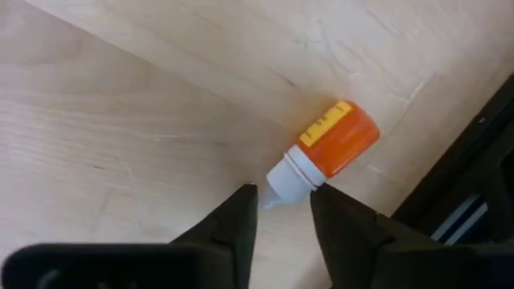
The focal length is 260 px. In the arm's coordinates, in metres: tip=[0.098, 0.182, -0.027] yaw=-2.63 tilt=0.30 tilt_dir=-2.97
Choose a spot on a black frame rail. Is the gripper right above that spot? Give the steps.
Black frame rail: at (474, 185)
Where the gripper would land: (282, 190)
Error right in the picture ≈ 0.075 m
Error up in the picture ≈ 0.005 m
Picture right, in the arm's axes = (cos(yaw), sin(yaw)) = (cos(-2.63), sin(-2.63)) = (-0.872, -0.490)
Picture up, in the arm's axes = (-sin(yaw), cos(yaw)) = (0.490, -0.872)
Move = error right × picture right + error up × picture up = 0.075 × (-0.872, -0.490) + 0.005 × (0.490, -0.872) = (-0.063, -0.041) m
Goal = tip + move = (0.098, 0.182) + (-0.063, -0.041) = (0.035, 0.141) m
Distance to move = √((-0.063)² + (-0.041)²) = 0.075 m
Lined up (within 0.02 m)? 0.075 ≥ 0.02, so no
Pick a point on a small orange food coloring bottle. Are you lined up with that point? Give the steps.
Small orange food coloring bottle: at (325, 152)
Where the gripper would land: (282, 190)
Error right in the picture ≈ 0.006 m
Error up in the picture ≈ 0.027 m
Picture right, in the arm's axes = (cos(yaw), sin(yaw)) = (cos(-2.63), sin(-2.63)) = (-0.872, -0.490)
Picture up, in the arm's axes = (-sin(yaw), cos(yaw)) = (0.490, -0.872)
Move = error right × picture right + error up × picture up = 0.006 × (-0.872, -0.490) + 0.027 × (0.490, -0.872) = (0.008, -0.026) m
Goal = tip + move = (0.098, 0.182) + (0.008, -0.026) = (0.106, 0.156) m
Distance to move = √(0.008² + (-0.026)²) = 0.027 m
Lined up (within 0.02 m)? 0.027 ≥ 0.02, so no
